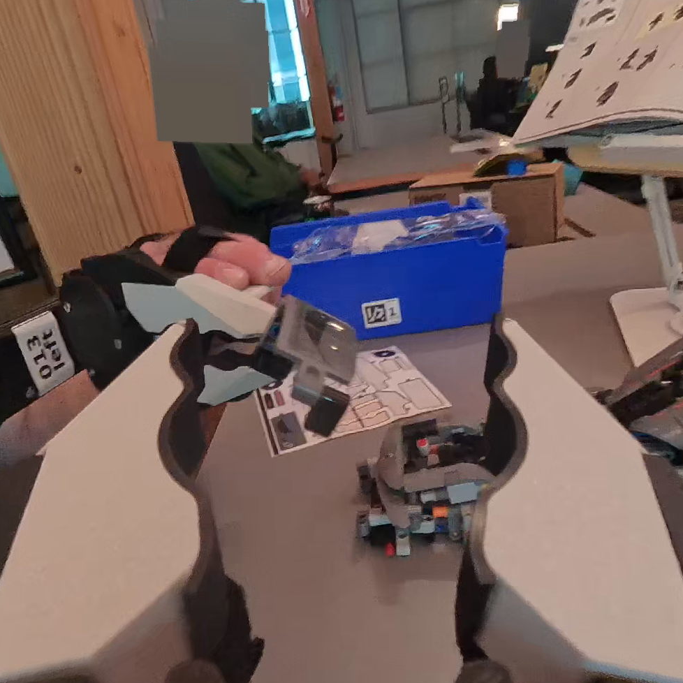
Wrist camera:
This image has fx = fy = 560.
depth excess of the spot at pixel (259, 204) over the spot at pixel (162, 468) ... 205.7 cm
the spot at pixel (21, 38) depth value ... 69.8 cm
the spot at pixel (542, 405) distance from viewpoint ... 9.9 cm
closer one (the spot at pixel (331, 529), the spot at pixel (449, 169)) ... The spot at pixel (331, 529)
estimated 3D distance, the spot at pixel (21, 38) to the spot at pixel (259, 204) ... 145.3 cm
